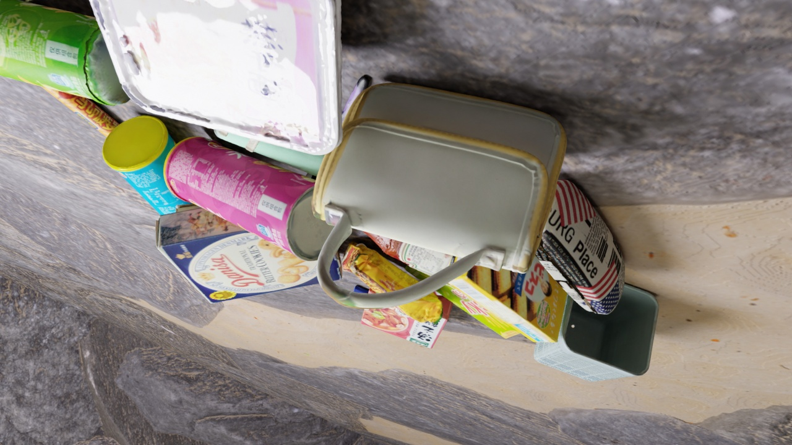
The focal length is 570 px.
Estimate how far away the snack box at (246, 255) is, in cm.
68.6
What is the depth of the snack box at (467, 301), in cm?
66.4
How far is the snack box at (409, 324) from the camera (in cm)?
81.3
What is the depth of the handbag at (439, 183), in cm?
39.6
